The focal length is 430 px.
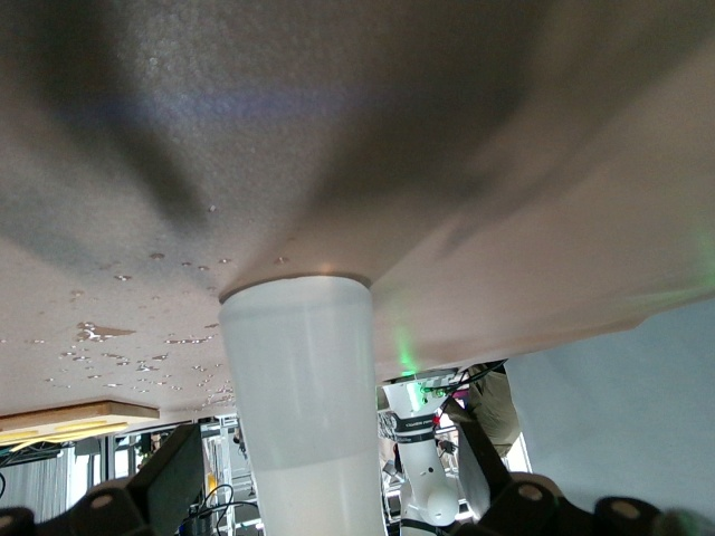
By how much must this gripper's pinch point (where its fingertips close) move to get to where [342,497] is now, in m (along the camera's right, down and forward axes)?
(0.004, 0.027, 0.001)

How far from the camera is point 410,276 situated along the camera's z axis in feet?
0.688

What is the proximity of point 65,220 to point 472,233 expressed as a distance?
0.129m

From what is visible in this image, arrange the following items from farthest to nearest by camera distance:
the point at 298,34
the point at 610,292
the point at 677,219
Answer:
the point at 610,292
the point at 677,219
the point at 298,34

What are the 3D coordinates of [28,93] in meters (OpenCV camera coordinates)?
(-0.051, -0.027, 0.066)

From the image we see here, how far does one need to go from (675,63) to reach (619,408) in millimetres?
1762

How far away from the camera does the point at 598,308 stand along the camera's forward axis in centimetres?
47.0

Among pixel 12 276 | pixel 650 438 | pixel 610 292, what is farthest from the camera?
pixel 650 438

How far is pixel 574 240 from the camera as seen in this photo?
0.646 ft

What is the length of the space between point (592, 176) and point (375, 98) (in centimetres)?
8.5

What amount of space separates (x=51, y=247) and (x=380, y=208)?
9.1cm

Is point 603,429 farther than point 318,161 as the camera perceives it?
Yes

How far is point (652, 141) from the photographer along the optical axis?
0.116m

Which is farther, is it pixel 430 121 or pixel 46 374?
pixel 46 374

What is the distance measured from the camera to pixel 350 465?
0.168 m

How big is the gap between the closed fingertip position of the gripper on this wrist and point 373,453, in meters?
0.029

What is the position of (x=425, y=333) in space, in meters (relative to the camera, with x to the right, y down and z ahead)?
(0.062, 0.060, 0.412)

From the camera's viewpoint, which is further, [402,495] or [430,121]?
[402,495]

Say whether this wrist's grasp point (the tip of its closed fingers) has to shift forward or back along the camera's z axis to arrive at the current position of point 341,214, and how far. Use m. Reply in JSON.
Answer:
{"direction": "back", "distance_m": 0.036}

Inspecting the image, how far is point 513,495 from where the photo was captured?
0.339ft

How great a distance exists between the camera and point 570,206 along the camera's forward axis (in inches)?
6.01

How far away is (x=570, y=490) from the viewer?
5.849ft

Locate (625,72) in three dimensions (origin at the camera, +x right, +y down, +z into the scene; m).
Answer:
(0.053, -0.040, 0.086)

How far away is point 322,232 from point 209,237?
0.034m

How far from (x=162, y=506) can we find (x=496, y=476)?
0.091 metres

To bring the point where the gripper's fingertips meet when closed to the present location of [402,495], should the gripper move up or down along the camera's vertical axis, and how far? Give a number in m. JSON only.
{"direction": "down", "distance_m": 0.583}

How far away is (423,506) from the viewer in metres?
1.152
